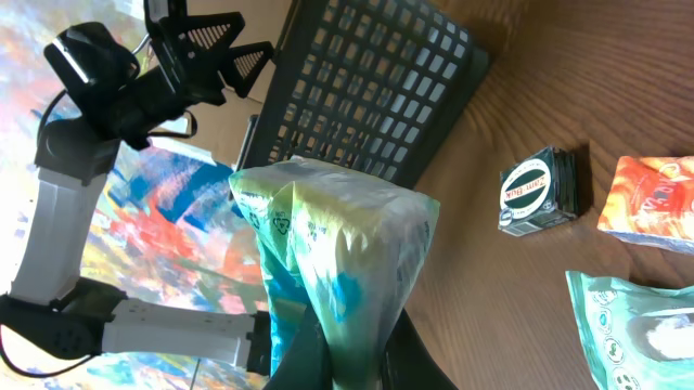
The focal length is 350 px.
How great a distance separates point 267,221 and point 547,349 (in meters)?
0.260

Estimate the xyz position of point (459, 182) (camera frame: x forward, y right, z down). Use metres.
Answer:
(0.461, 0.151, -0.014)

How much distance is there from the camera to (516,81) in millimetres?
418

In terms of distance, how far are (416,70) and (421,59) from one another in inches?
0.64

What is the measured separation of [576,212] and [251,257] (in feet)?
3.581

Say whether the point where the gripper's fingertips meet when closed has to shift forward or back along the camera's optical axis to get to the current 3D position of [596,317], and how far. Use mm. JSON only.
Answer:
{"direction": "forward", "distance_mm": 104}

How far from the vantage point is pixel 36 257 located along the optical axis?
43.3cm

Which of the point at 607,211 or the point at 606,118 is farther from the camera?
the point at 606,118

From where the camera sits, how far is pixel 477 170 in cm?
43.0

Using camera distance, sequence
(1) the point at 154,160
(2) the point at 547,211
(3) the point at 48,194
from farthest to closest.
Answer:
1. (1) the point at 154,160
2. (3) the point at 48,194
3. (2) the point at 547,211

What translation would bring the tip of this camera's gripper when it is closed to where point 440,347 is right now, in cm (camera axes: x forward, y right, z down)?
(28.0, 10.4, 13.0)

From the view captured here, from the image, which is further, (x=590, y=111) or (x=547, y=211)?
(x=590, y=111)

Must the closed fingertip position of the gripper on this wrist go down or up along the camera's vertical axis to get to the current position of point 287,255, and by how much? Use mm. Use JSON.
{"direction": "up", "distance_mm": 19}

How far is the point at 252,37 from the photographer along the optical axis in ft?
2.757

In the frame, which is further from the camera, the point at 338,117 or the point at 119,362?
the point at 119,362

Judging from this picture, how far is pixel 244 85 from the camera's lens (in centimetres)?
45.4

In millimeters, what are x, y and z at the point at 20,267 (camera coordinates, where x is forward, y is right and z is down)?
(433, -402, 92)

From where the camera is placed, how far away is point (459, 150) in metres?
0.493

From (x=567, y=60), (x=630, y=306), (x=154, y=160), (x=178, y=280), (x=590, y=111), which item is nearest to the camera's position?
(x=630, y=306)

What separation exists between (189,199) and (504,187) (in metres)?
0.992

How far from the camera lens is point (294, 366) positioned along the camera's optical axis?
0.060 meters

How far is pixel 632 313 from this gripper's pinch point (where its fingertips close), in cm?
17.4

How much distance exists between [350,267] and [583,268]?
0.255m

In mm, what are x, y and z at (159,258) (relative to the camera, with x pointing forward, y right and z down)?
(1190, -625, 221)

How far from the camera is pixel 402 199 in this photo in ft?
0.282

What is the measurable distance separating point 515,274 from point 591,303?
0.354 ft

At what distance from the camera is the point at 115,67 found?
395 millimetres
